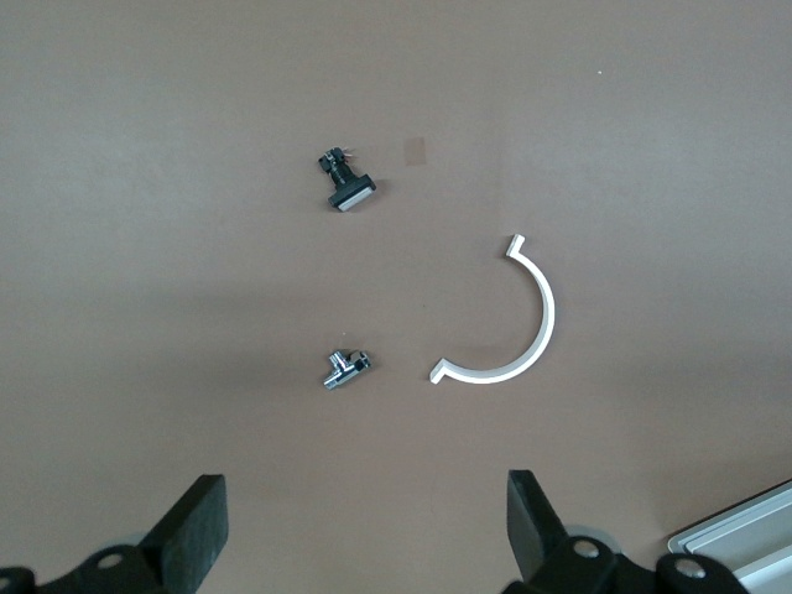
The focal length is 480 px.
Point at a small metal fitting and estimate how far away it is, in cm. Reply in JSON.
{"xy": [350, 365], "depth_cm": 55.7}
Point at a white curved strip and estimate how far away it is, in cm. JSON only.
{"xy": [443, 368], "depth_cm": 55.5}
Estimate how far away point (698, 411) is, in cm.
56.4
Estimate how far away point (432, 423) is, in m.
0.58
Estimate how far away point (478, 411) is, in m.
0.57
